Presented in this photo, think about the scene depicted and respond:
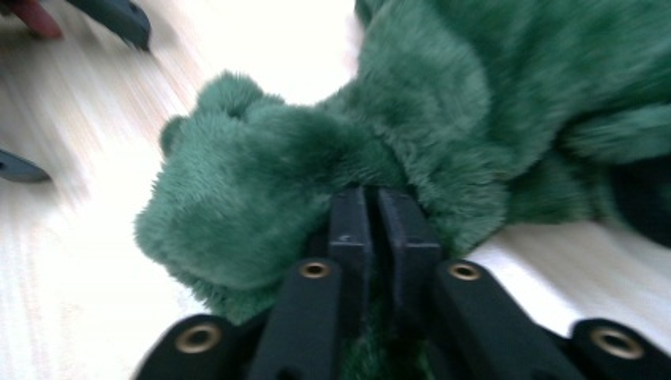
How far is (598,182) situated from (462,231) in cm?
5.2

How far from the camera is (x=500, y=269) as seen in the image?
0.379 ft

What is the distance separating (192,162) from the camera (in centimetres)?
9.2

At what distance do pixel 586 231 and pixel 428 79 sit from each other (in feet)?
0.249

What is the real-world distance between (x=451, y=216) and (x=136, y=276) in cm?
11.7

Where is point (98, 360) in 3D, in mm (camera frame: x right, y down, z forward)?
(-83, 59, 120)

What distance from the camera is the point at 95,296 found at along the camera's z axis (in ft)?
0.425

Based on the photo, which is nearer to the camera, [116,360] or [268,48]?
[116,360]

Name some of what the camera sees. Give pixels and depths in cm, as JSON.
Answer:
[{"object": "plush", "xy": [443, 119], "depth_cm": 10.4}]

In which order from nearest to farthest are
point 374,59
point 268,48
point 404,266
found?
point 404,266, point 374,59, point 268,48

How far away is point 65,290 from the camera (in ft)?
0.433

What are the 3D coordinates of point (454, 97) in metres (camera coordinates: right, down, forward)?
(0.037, -0.028, 0.104)

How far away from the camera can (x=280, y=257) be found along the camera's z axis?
8.9cm

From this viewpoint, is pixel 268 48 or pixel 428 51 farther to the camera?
pixel 268 48

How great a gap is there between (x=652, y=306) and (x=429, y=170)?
84 millimetres

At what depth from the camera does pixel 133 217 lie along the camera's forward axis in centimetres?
14.2

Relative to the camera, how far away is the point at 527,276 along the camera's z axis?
0.372 ft

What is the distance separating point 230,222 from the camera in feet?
0.292
